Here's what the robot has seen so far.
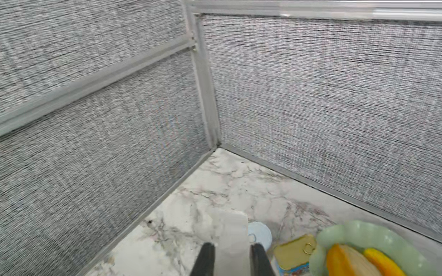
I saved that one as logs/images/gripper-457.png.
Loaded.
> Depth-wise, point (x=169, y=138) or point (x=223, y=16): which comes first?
Point (x=223, y=16)
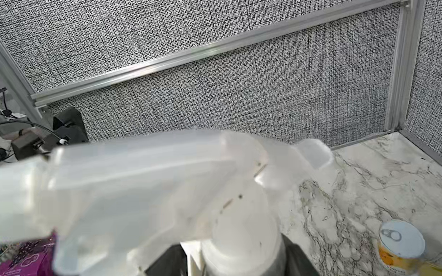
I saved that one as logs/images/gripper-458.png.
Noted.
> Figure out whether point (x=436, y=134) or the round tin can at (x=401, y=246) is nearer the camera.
The round tin can at (x=401, y=246)
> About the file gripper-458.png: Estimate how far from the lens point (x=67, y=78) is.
Around 64.2 centimeters
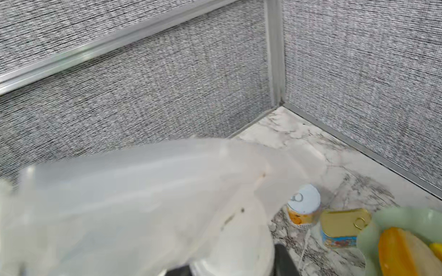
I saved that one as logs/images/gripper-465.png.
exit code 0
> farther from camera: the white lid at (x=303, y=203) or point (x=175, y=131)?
Point (x=175, y=131)
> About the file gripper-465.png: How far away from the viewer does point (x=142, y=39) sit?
Around 58.4 centimeters
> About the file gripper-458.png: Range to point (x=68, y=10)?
Around 56.3 centimeters
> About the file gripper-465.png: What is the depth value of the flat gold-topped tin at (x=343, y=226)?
Around 47.5 centimeters
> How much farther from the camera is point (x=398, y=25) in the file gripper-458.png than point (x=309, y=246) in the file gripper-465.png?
11.8 centimeters
